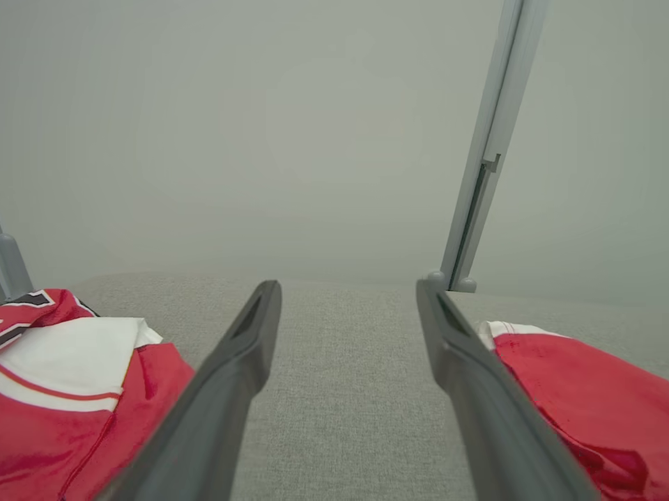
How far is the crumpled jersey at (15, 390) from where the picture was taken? 0.207 m
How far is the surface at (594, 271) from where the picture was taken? 0.703 m
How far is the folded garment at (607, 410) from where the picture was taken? 0.196 m
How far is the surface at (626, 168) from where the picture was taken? 0.614 m
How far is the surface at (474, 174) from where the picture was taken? 0.659 m
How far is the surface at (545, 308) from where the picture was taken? 0.410 m
